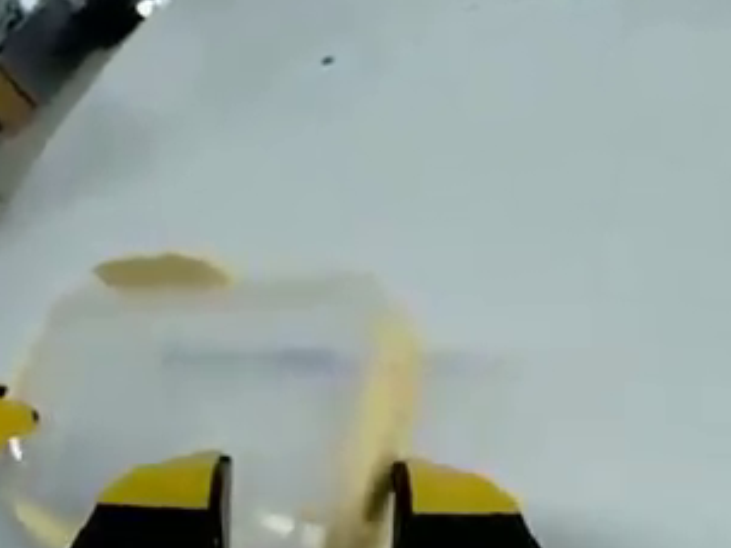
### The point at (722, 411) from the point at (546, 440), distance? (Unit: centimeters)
Just about 6.7 centimeters.

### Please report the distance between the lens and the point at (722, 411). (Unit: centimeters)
The point at (722, 411) sits about 14.3 centimeters away.

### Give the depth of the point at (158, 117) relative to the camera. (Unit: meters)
The camera is 0.473 meters from the point at (158, 117).

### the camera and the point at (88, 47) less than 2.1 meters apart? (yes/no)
no

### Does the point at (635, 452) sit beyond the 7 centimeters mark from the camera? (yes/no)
yes

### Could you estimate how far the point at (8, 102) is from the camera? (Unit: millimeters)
The depth is 3812 millimeters.

